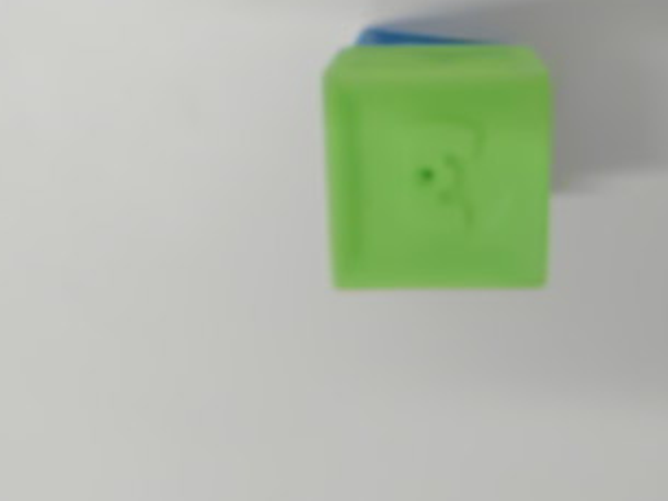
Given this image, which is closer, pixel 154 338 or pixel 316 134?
pixel 316 134

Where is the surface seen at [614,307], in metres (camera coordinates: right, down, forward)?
(0.098, 0.020, 0.382)

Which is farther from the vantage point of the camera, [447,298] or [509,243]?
[447,298]

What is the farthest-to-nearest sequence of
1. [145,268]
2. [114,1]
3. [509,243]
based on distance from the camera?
1. [145,268]
2. [114,1]
3. [509,243]

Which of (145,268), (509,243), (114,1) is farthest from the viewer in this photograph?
(145,268)

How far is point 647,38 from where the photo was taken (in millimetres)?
355

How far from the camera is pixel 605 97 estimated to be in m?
0.362

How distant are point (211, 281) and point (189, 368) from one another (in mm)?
34

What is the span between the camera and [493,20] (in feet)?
1.178

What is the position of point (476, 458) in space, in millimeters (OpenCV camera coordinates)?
(52, 77, 404)

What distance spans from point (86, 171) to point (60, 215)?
0.73 inches

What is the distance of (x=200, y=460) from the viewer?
41.5cm

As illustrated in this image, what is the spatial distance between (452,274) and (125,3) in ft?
0.529

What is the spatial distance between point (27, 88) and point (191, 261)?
7.8cm

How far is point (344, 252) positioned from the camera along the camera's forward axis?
275 millimetres

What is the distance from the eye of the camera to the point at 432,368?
39.6 centimetres

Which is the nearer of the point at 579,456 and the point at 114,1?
the point at 114,1

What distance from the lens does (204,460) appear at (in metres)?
0.415

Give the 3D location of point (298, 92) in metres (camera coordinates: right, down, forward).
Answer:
(-0.011, -0.053, 0.373)

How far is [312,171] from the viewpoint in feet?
1.247

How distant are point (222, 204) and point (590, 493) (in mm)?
171

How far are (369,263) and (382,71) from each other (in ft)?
0.155

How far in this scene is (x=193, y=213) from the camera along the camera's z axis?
0.389m
